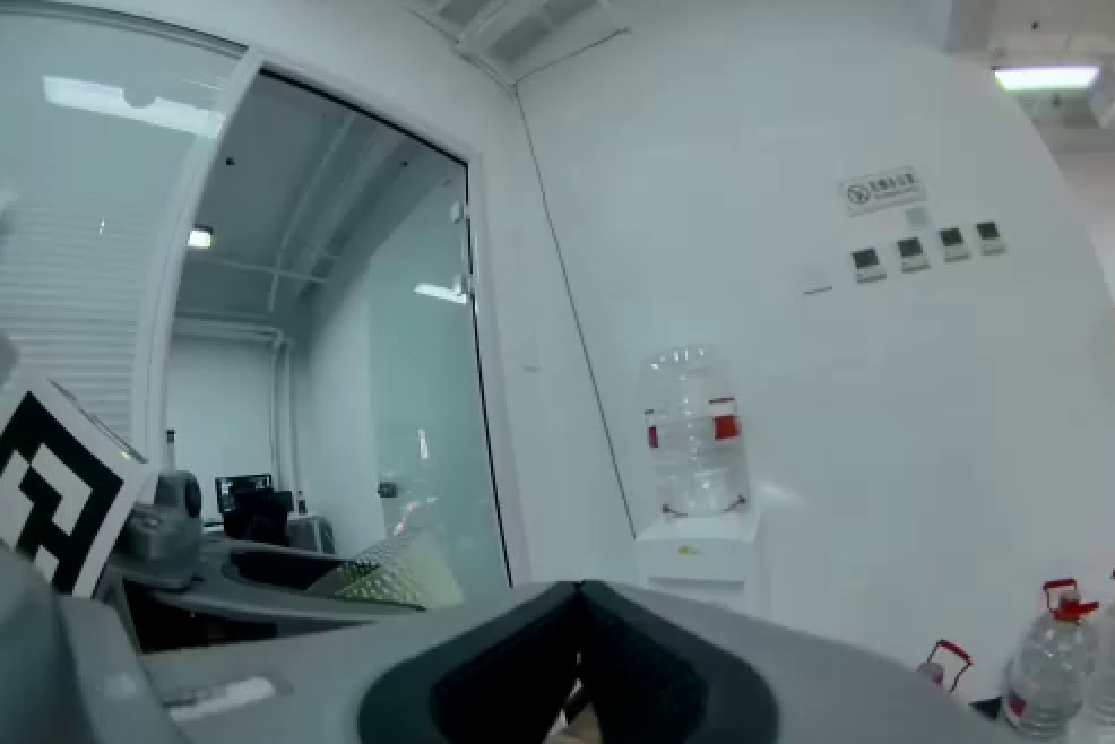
- How broad is the bottle located at (693,419), in inches?
- 9.4 inches.
- Measure longest side of the bottle located at (693,419). [inches]
- 17.1 inches.
